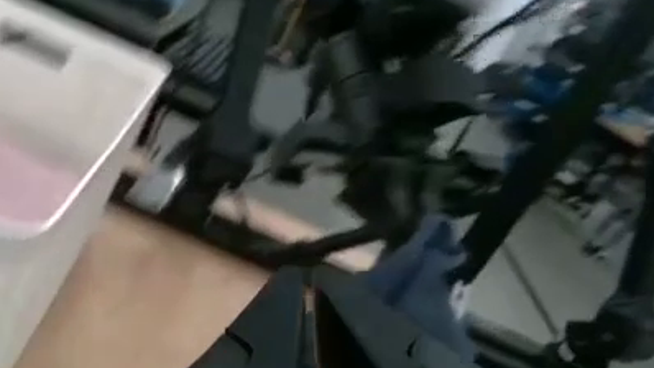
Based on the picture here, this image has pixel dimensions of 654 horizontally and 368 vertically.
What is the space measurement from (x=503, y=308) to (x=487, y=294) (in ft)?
0.379

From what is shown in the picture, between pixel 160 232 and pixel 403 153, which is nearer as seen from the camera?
pixel 403 153

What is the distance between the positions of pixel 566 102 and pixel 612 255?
16.378 feet

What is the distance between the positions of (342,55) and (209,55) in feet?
2.530

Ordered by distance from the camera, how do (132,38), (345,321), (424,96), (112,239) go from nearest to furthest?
(345,321) < (424,96) < (112,239) < (132,38)

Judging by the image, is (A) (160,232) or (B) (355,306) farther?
(A) (160,232)

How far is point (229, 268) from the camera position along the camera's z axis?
2.276 ft

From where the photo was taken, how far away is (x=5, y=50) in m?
0.539

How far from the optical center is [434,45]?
0.407 meters

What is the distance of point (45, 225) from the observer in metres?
0.258

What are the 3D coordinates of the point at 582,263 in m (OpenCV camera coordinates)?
(2.126, 0.675, 4.782)

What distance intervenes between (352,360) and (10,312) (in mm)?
281

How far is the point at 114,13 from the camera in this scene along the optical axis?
957 millimetres

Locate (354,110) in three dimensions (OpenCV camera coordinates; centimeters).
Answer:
(1.9, -5.4, 40.1)

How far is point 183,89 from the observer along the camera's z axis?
0.996 m

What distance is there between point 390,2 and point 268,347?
0.366m

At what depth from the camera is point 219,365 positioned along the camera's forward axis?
0.064 m

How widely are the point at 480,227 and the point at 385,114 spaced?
0.373 meters

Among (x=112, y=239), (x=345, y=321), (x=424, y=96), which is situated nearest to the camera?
(x=345, y=321)

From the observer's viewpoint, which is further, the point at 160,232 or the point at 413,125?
the point at 160,232

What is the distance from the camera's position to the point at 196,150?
0.675 metres

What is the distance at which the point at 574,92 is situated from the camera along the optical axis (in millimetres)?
646

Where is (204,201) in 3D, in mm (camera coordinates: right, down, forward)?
(-170, 24, 718)
